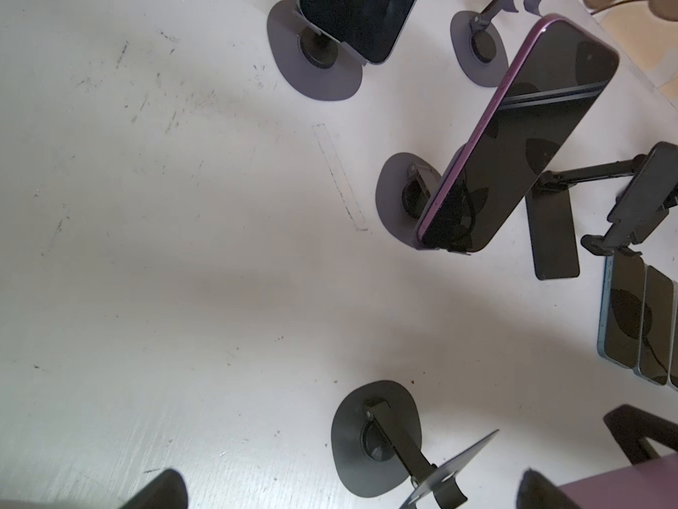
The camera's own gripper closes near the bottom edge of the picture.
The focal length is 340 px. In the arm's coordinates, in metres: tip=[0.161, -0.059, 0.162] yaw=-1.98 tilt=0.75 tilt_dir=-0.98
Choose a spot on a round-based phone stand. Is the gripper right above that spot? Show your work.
Round-based phone stand: at (354, 464)
Spot straight below the gripper: (248, 409)
Gap right in the picture ~ 0.082 m
Gap up in the picture ~ -0.044 m
Picture right, in the arm's axes = (cos(yaw), sin(yaw)) = (cos(-1.98), sin(-1.98)) = (-0.398, -0.917)
Picture up, in the arm's axes = (-sin(yaw), cos(yaw)) = (0.917, -0.398)
Move = gap right * picture right + gap up * picture up = 0.082 * (-0.398, -0.917) + (-0.044) * (0.917, -0.398) = (-0.073, -0.058) m
Target = tip + move = (0.161, -0.059) + (-0.073, -0.058) = (0.088, -0.117) m
Length of the move = sqrt((-0.073)**2 + (-0.058)**2) = 0.093 m
Lined up (within 0.02 m)? 0.093 >= 0.02, so no
